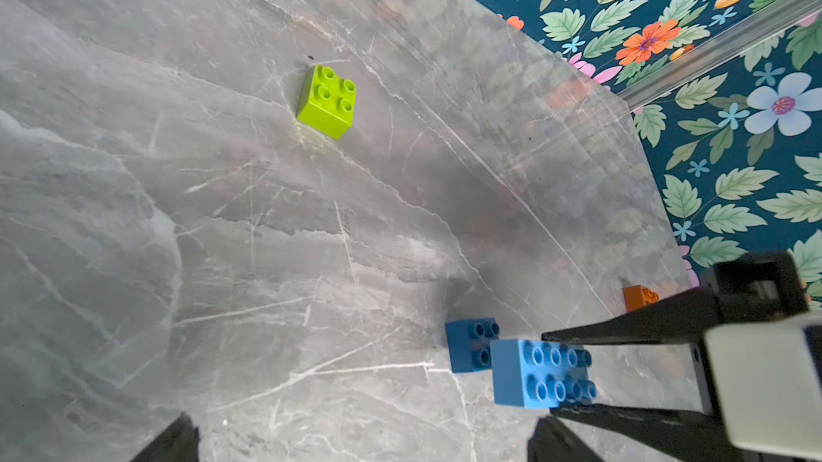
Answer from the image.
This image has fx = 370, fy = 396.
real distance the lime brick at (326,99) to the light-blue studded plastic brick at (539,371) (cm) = 19
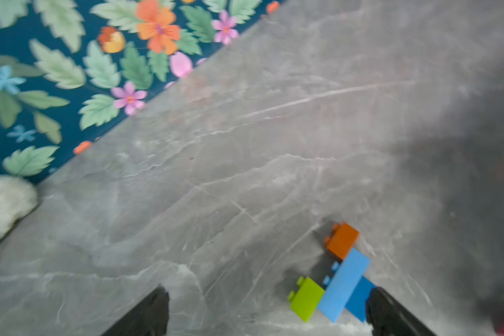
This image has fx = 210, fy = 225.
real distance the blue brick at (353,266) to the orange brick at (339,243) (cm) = 2
